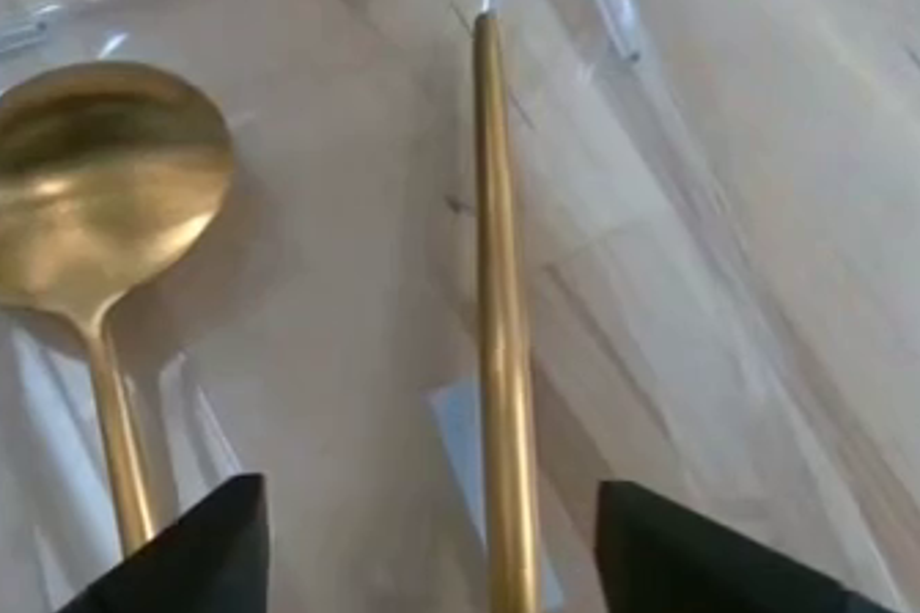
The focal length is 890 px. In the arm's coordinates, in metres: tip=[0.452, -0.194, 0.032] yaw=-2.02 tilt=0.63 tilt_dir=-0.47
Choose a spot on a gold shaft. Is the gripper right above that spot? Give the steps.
Gold shaft: pixel (509, 452)
Going straight down, the gripper lands at: (436, 528)
Offset right in the picture ≈ 0.012 m
Offset up in the picture ≈ 0.012 m
Picture right, in the arm's axes = (cos(yaw), sin(yaw)) = (cos(-2.02), sin(-2.02)) = (-0.434, -0.901)
Picture up, in the arm's axes = (-sin(yaw), cos(yaw)) = (0.901, -0.434)
Move = offset right × picture right + offset up × picture up = 0.012 × (-0.434, -0.901) + 0.012 × (0.901, -0.434) = (0.006, -0.016) m
New position = tip + move = (0.452, -0.194) + (0.006, -0.016) = (0.458, -0.210) m
Distance to move = √(0.006² + (-0.016)²) = 0.017 m
Lined up (within 0.02 m)? 0.017 < 0.02, so yes
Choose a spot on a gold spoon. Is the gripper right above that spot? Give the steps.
Gold spoon: pixel (83, 185)
Going straight down, the gripper lands at: (436, 528)
Offset right in the picture ≈ -0.056 m
Offset up in the picture ≈ 0.053 m
Picture right, in the arm's axes = (cos(yaw), sin(yaw)) = (cos(-2.02), sin(-2.02)) = (-0.434, -0.901)
Picture up, in the arm's axes = (-sin(yaw), cos(yaw)) = (0.901, -0.434)
Move = offset right × picture right + offset up × picture up = -0.056 × (-0.434, -0.901) + 0.053 × (0.901, -0.434) = (0.072, 0.027) m
New position = tip + move = (0.452, -0.194) + (0.072, 0.027) = (0.524, -0.167) m
Distance to move = √(0.072² + 0.027²) = 0.077 m
Lined up (within 0.02 m)? 0.077 ≥ 0.02, so no
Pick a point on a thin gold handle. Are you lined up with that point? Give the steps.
Thin gold handle: pixel (124, 465)
Going straight down, the gripper lands at: (436, 528)
Offset right in the picture ≈ -0.049 m
Offset up in the picture ≈ 0.010 m
Picture right, in the arm's axes = (cos(yaw), sin(yaw)) = (cos(-2.02), sin(-2.02)) = (-0.434, -0.901)
Picture up, in the arm's axes = (-sin(yaw), cos(yaw)) = (0.901, -0.434)
Move = offset right × picture right + offset up × picture up = -0.049 × (-0.434, -0.901) + 0.010 × (0.901, -0.434) = (0.030, 0.040) m
New position = tip + move = (0.452, -0.194) + (0.030, 0.040) = (0.482, -0.154) m
Distance to move = √(0.030² + 0.040²) = 0.050 m
Lined up (within 0.02 m)? 0.050 ≥ 0.02, so no
